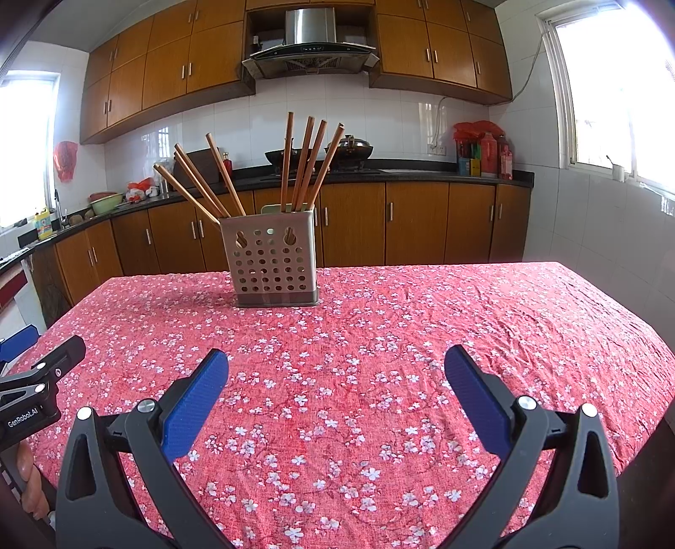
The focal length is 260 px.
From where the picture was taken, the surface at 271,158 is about 154.9 cm away.
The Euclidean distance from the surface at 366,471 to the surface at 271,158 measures 171.9 cm.
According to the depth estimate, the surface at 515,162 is 163.1 cm from the camera.
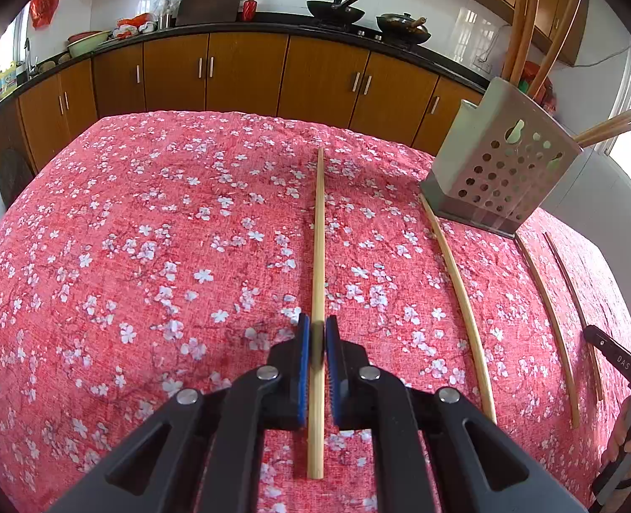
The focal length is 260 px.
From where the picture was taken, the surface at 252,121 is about 28.0 cm away.
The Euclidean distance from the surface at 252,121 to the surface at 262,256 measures 21.1 cm.
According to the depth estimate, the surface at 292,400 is 6.9 cm from the camera.
